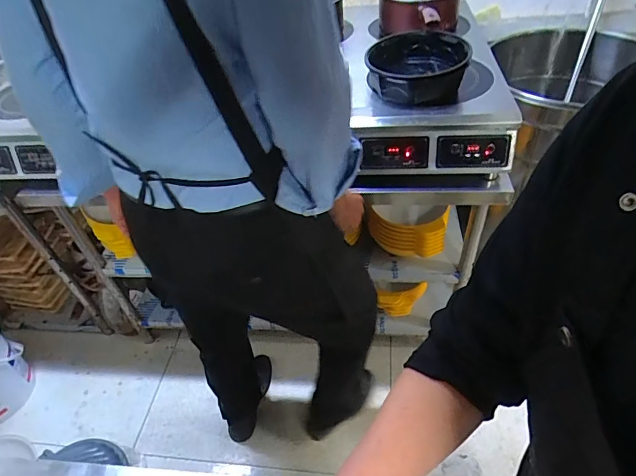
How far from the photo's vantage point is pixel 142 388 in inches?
57.46

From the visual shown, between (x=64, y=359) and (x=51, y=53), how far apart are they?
1.493 metres

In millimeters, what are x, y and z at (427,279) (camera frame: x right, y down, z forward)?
(311, 118, 1198)

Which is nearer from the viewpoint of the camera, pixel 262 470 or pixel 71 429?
pixel 262 470

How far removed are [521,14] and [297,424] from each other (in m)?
1.448

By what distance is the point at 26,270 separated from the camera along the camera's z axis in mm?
1584

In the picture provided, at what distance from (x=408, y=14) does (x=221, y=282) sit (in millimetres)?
925

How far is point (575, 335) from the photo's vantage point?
0.262 metres

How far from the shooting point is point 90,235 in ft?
4.319

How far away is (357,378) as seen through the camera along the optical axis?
1.159 m

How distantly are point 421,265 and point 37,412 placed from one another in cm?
135.2

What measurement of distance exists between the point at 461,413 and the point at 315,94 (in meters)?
0.373

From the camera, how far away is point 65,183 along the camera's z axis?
76.5cm

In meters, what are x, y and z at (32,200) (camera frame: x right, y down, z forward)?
(-0.736, -0.096, 1.091)

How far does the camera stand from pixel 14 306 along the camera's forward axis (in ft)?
5.395

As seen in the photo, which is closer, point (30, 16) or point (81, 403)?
point (30, 16)

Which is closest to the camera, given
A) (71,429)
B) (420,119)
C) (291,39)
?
(291,39)

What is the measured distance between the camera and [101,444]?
3.377 feet

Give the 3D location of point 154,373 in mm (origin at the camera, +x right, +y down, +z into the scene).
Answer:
(-595, 495, 1541)

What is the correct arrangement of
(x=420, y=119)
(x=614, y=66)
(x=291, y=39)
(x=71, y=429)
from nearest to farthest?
(x=291, y=39) → (x=420, y=119) → (x=614, y=66) → (x=71, y=429)

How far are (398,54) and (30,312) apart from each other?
163.9 centimetres

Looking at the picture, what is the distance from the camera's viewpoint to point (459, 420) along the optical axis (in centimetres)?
37.9

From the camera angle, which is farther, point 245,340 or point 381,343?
point 381,343
